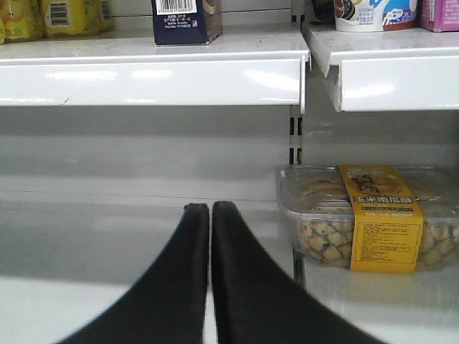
The depth of the yellow label located at <388, 217> is 0.463 m.
The width of the yellow label located at <388, 217> is 0.072 m.
In real life, the yellow label located at <388, 217> is about 0.147 m long.
